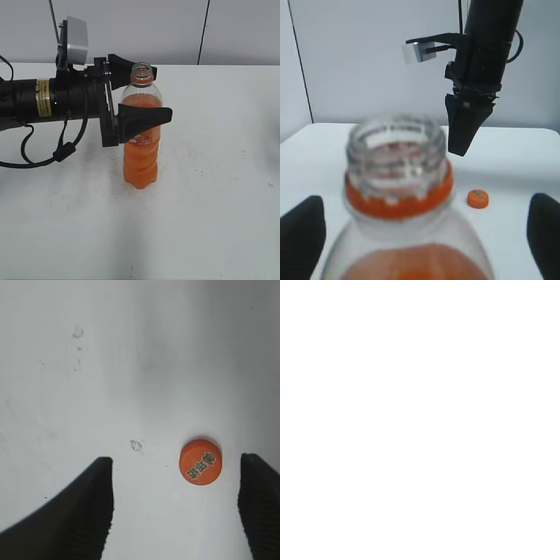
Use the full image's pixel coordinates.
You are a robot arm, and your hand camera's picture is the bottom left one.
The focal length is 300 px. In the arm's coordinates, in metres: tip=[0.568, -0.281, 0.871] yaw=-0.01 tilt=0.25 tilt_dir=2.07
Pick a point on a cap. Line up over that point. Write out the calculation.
Cap: pixel (200, 462)
Where the gripper would land: (189, 427)
Gap right in the picture ≈ 0.008 m
Gap up in the picture ≈ -0.021 m
Picture right, in the arm's axes = (cos(yaw), sin(yaw)) = (cos(-0.01), sin(-0.01)) = (1.000, -0.010)
Picture up, in the arm's axes = (-sin(yaw), cos(yaw)) = (0.010, 1.000)
Move = gap right × picture right + gap up × picture up = 0.008 × (1.000, -0.010) + (-0.021) × (0.010, 1.000) = (0.008, -0.021) m
Goal = tip + move = (0.568, -0.281) + (0.008, -0.021) = (0.576, -0.302) m
Length of the move = √(0.008² + (-0.021)²) = 0.022 m
Lined up already (within 0.02 m)? 0.022 ≥ 0.02, so no
